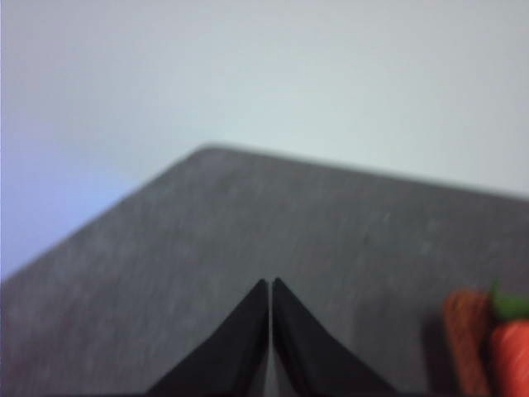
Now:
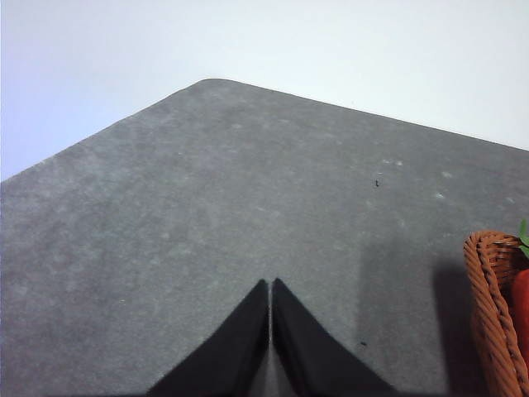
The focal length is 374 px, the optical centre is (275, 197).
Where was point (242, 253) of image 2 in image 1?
hidden
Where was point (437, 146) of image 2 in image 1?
[421, 197]
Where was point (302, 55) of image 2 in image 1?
[290, 122]
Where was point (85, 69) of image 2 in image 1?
[90, 145]
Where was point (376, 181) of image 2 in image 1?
[365, 238]
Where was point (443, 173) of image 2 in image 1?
[428, 225]
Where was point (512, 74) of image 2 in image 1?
[483, 127]
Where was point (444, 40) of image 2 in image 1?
[417, 102]
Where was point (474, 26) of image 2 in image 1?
[442, 88]
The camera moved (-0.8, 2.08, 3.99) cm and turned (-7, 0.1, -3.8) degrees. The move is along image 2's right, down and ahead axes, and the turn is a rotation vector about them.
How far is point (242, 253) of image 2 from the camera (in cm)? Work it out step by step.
In image 1: hidden, so can't triangulate
Estimated depth ≈ 33.0 cm
